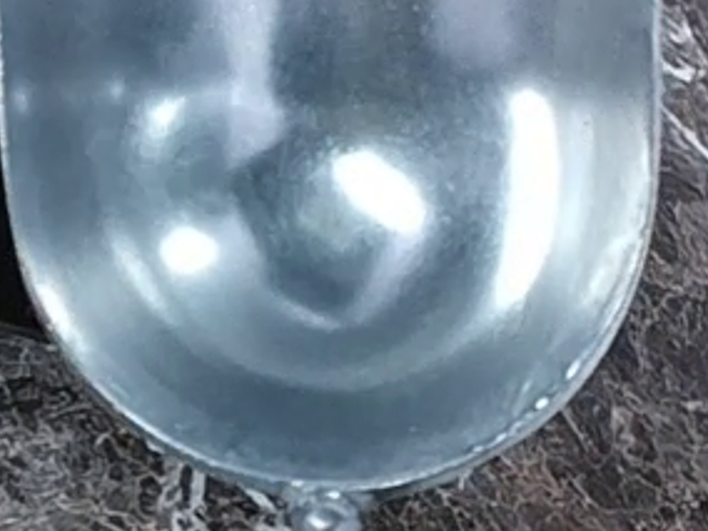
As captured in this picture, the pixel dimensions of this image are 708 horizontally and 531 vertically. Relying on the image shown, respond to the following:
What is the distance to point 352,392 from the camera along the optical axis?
0.279ft

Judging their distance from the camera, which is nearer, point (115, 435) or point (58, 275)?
point (58, 275)

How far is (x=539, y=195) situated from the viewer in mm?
87

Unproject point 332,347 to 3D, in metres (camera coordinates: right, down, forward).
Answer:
(-0.002, 0.008, 0.087)

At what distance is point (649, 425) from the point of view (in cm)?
29.2

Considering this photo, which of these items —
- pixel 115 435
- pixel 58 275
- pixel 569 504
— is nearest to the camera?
pixel 58 275

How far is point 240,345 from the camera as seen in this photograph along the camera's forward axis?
8.6 centimetres

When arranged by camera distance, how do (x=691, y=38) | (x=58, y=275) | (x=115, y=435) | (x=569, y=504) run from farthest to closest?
1. (x=691, y=38)
2. (x=569, y=504)
3. (x=115, y=435)
4. (x=58, y=275)

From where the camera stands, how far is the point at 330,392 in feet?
0.278

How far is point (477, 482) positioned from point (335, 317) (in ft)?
0.618

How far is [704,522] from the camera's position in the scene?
28.6cm

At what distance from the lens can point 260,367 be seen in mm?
85

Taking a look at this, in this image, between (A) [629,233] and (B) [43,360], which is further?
(B) [43,360]

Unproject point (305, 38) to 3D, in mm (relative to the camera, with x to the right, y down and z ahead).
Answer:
(-5, -23, 85)

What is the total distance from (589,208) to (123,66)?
0.050 meters

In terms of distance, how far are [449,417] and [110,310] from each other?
35mm

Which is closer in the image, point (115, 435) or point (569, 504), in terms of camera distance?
point (115, 435)

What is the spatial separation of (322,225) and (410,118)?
1.4 cm

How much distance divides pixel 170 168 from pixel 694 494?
0.871 ft

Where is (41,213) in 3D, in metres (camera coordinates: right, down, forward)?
(-0.031, -0.005, 0.082)

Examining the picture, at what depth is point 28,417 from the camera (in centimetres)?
22.2

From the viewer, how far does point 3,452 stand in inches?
8.51
